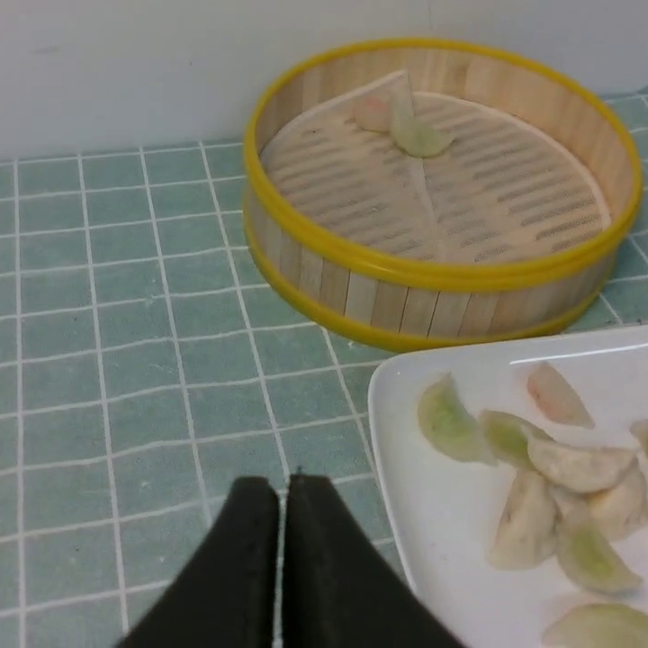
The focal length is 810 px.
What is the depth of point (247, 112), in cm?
64.5
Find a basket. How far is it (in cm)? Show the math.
Location: (481, 221)
Edge pixels: (245, 194), (640, 194)
Size in pixels = 640 - 245 = 395 px
Actual size ≈ 25.1 cm
Depth = focal length · actual size / size in pixels = 810 · 25.1 / 395 = 51.5 cm
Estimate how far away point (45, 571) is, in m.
0.404
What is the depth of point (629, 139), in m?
0.548
